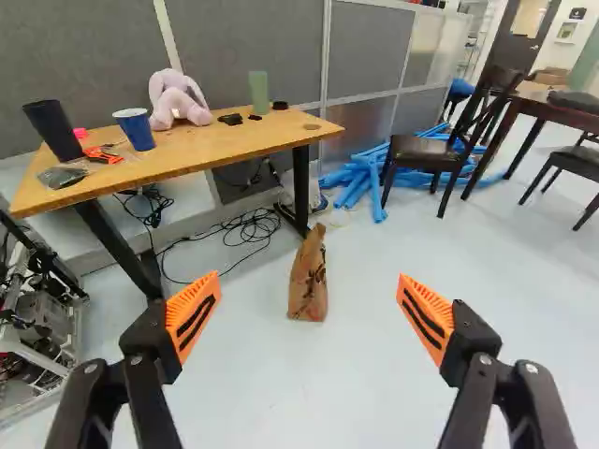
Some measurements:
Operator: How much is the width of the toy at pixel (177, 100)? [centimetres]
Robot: 22.1 cm
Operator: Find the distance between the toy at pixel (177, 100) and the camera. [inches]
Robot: 35.2 in
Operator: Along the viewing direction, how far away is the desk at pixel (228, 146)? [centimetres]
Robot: 78.3 cm
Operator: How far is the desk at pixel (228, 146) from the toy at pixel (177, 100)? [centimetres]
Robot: 35.6 cm
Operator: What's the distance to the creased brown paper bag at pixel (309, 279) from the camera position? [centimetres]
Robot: 89.8 cm
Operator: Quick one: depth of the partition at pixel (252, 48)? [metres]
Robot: 1.112 m
